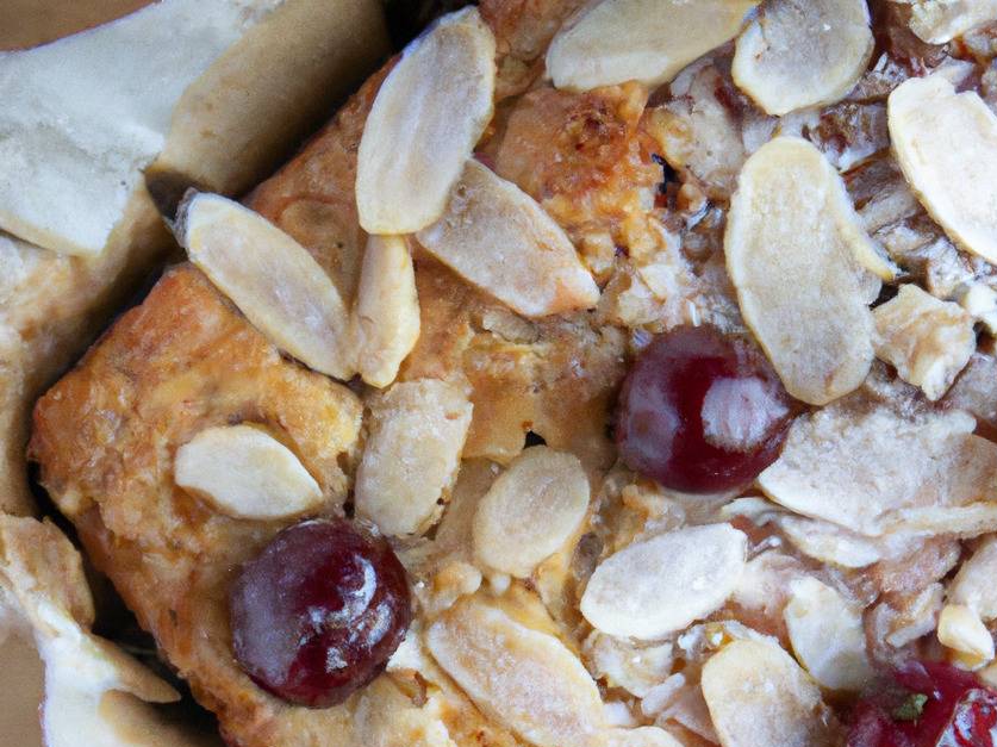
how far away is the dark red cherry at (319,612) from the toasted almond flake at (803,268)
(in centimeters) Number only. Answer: 5.2
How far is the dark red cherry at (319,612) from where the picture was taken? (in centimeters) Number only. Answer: 17.1
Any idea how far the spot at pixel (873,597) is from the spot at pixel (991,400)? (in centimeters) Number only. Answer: 2.1
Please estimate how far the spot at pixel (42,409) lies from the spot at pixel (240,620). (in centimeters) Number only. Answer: 2.7
